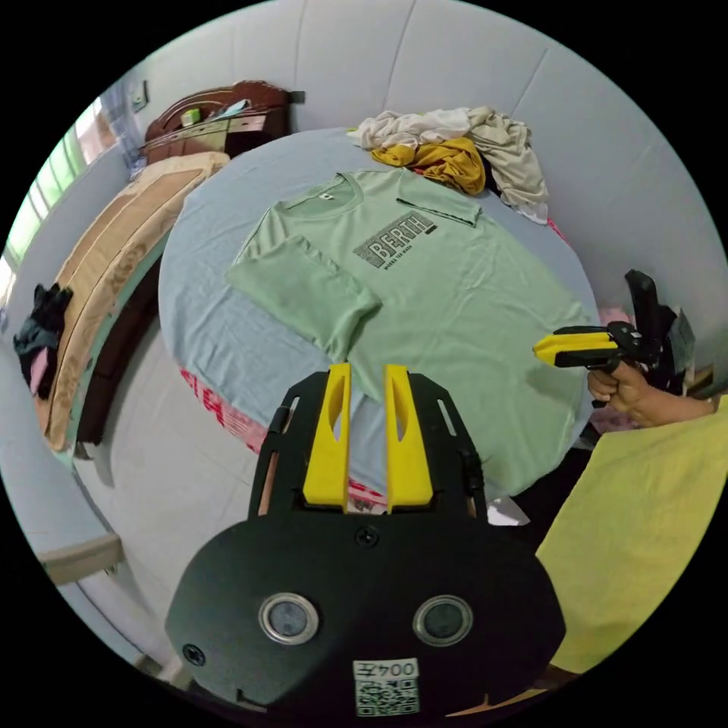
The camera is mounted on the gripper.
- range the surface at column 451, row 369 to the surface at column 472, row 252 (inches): 11.7
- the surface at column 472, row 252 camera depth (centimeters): 40.3
